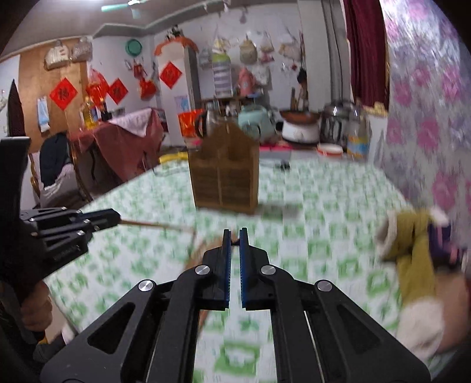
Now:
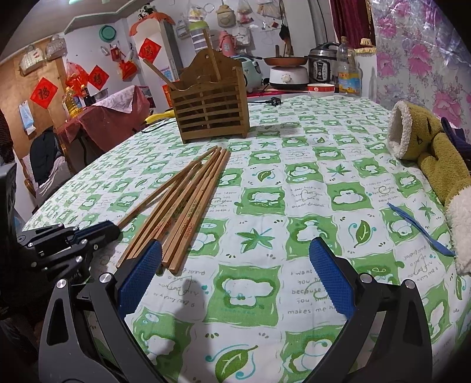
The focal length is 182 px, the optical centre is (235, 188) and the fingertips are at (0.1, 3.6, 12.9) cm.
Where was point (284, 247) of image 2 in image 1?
[267, 331]
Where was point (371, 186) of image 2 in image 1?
[344, 289]
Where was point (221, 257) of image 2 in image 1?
[226, 333]
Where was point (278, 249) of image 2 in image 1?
[262, 332]
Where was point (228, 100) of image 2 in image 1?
[242, 180]
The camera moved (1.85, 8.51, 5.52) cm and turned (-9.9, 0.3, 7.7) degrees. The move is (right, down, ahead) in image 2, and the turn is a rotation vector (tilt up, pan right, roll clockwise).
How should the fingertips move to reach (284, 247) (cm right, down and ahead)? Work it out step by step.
In image 1: (267, 331)
Lens distortion: too large to triangulate
Estimated depth ≈ 12.8 cm
Right of the camera ≈ 3.6 cm
Down from the camera ≈ 4.4 cm
Offset = (right, down, depth) - fingertips = (3.6, 4.4, 12.8) - (0.1, 3.6, 12.9) = (3.5, 0.8, -0.1) cm
Between the fingers? maybe
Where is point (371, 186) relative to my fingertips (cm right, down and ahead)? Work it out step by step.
In image 1: (344, 289)
Lens distortion: too large to triangulate
Estimated depth ≈ 15.8 cm
Right of the camera ≈ 14.9 cm
Down from the camera ≈ -0.2 cm
Offset = (right, down, depth) - fingertips = (14.9, -0.2, 15.8) - (0.1, 3.6, 12.9) = (14.8, -3.8, 2.9) cm
Between the fingers? no
